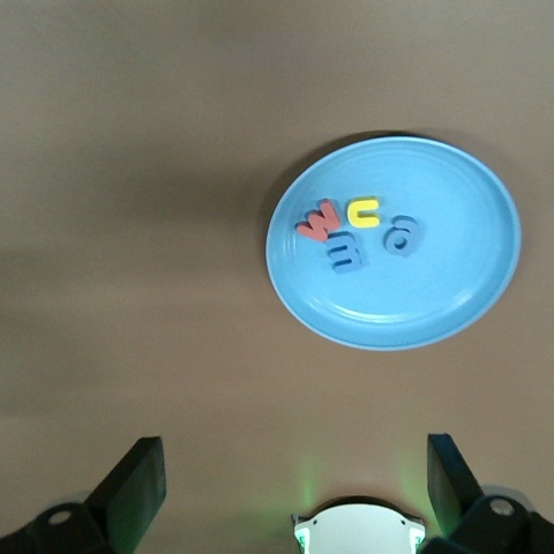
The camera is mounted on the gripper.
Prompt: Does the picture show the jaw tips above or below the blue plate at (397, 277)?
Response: below

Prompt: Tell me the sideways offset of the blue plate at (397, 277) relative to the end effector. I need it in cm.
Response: right by 7.3 centimeters

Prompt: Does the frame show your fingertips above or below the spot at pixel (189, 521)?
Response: above

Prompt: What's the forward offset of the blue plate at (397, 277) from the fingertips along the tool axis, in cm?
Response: 22.5 centimeters

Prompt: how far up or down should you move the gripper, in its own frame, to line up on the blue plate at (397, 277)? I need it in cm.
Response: up by 3.5 centimeters

